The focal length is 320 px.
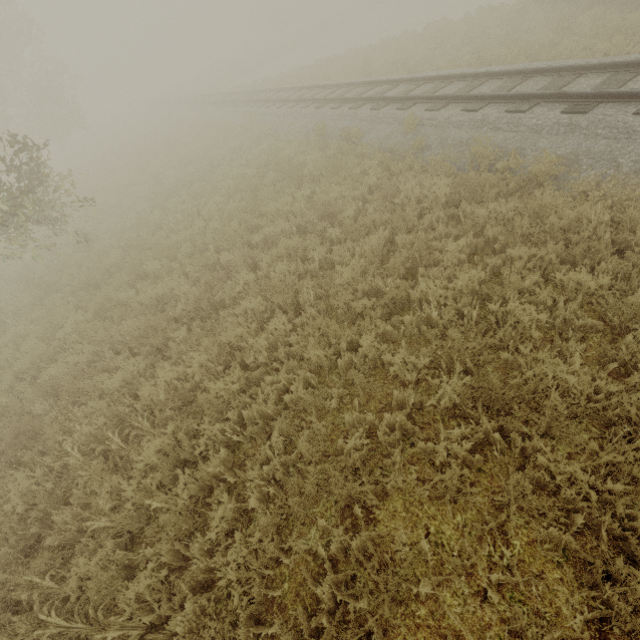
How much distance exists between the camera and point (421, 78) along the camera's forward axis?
35.9ft

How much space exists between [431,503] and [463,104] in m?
9.68

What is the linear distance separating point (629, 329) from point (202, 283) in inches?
270

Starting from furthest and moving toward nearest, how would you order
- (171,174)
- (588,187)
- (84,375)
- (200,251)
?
(171,174) → (200,251) → (84,375) → (588,187)

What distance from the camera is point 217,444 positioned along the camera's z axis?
165 inches

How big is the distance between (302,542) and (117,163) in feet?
86.3

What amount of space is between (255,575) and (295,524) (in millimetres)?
601

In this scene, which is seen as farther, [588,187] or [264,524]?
[588,187]

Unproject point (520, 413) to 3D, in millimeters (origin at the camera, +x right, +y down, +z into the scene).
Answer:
(2053, 963, 3293)

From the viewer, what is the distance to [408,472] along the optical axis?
3.58 m

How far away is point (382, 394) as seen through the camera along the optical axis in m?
4.33

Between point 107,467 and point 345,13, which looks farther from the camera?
point 345,13

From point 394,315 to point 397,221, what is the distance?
2.50 meters

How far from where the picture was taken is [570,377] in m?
3.13

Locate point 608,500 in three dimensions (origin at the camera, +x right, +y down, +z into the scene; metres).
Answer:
(2.46, 1.54, 2.74)

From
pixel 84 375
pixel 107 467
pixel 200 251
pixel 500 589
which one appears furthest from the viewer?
pixel 200 251

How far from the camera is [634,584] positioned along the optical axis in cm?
237

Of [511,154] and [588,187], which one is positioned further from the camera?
[511,154]

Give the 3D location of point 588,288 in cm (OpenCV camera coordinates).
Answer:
(340, -40, 406)

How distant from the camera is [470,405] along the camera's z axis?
353 cm

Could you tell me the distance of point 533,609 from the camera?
2.61 m

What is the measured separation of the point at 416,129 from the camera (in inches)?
348
